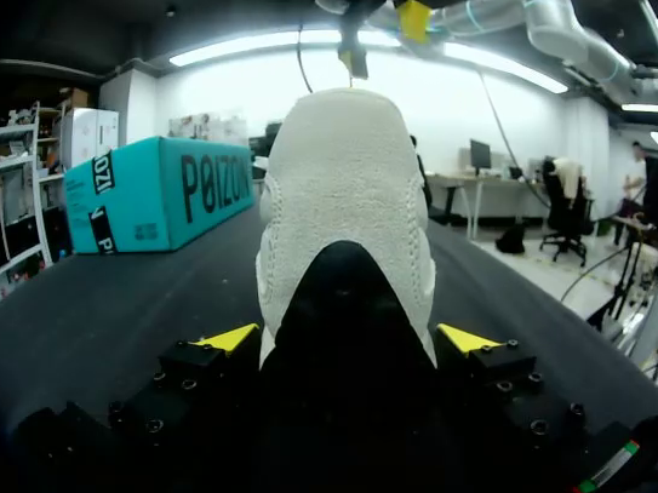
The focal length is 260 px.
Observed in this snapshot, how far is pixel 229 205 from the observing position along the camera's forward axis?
0.509 m

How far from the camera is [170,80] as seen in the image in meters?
2.687

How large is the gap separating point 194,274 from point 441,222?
84.29 inches

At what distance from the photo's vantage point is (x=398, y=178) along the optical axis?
7.2cm

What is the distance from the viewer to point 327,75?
2.727 metres

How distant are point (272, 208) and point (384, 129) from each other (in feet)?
0.141

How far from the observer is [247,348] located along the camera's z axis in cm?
9.1

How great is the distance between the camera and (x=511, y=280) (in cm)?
19.3

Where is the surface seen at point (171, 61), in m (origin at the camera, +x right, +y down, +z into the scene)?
(-2.155, -2.395, 2.224)

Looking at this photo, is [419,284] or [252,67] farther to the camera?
[252,67]

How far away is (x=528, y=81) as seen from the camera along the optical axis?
2.529 m

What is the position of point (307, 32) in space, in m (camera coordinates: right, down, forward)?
(-0.311, -2.457, 2.177)

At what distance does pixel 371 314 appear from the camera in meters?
0.061

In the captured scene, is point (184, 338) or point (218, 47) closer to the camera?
point (184, 338)

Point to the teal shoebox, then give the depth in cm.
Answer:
[154,191], 27.6 cm

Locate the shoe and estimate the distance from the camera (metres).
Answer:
[345, 183], 0.070 metres

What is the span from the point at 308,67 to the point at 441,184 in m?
2.246

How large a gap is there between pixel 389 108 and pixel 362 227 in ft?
0.140

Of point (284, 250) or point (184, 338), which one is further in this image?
point (184, 338)
